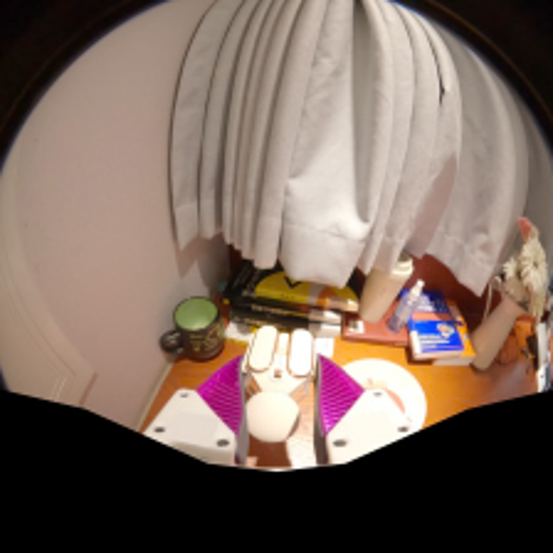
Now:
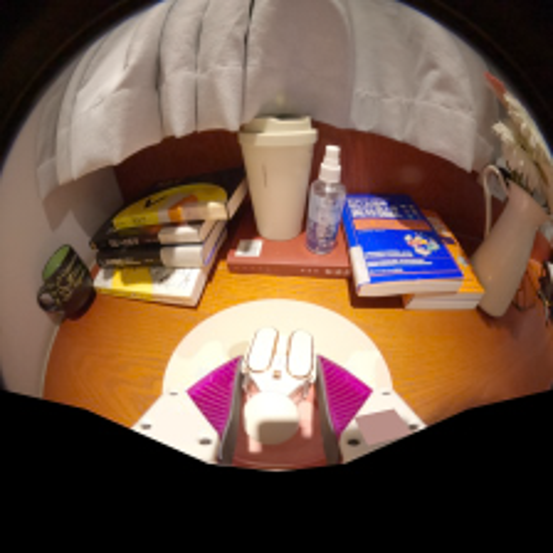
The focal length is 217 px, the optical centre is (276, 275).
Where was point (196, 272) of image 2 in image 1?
[331, 341]
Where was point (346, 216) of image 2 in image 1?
hidden
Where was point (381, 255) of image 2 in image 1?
[426, 337]
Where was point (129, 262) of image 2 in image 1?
[275, 326]
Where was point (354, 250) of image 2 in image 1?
[413, 333]
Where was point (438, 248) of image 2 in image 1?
[453, 332]
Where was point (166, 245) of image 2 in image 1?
[313, 322]
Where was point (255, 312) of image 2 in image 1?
[363, 366]
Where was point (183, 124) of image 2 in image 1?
[370, 267]
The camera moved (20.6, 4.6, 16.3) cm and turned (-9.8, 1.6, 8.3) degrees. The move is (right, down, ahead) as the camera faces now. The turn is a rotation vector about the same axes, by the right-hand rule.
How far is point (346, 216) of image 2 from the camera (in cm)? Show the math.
Same point in image 1: hidden, so can't triangulate
Estimated depth ≈ 30.9 cm
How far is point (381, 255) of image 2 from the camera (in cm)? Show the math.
Same point in image 1: (426, 337)
Lens distortion: too large to triangulate
Estimated depth ≈ 23.8 cm
